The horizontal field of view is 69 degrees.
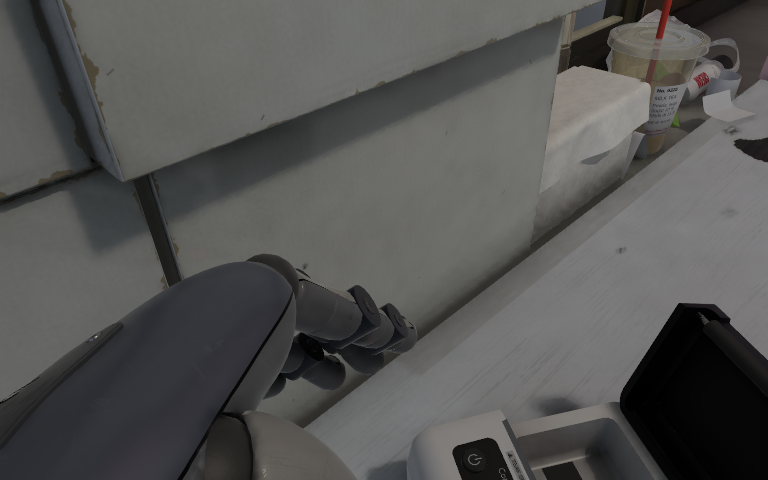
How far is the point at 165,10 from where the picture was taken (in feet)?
0.550

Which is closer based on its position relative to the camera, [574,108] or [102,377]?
[102,377]

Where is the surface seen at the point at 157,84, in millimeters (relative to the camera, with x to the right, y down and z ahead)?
(-70, -48, 175)

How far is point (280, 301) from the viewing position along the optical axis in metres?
0.126

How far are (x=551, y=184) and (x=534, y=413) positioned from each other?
8.40 inches

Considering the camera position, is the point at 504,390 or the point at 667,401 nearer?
the point at 667,401

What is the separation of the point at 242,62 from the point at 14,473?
5.95 inches

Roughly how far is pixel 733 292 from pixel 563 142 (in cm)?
17.2

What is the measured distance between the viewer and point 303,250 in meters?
0.286

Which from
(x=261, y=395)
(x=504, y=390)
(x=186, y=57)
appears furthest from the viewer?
(x=504, y=390)

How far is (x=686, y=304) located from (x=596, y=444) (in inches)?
3.82

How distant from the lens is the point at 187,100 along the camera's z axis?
7.25 inches

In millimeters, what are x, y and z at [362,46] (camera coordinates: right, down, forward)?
(-9, -78, 227)

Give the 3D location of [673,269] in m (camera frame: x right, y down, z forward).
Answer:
(0.230, 0.023, 0.447)

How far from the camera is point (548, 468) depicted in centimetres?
30.5

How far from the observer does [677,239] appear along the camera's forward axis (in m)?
0.479

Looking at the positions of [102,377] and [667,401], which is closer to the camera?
[102,377]

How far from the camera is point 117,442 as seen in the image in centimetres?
7.8

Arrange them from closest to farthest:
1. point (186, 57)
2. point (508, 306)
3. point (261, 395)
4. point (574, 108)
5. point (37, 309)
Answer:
point (261, 395)
point (186, 57)
point (37, 309)
point (508, 306)
point (574, 108)

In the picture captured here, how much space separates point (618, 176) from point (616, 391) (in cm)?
31.4

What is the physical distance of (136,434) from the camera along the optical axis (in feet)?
0.263

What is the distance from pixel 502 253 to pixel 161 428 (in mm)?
387

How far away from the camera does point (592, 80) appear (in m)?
0.565
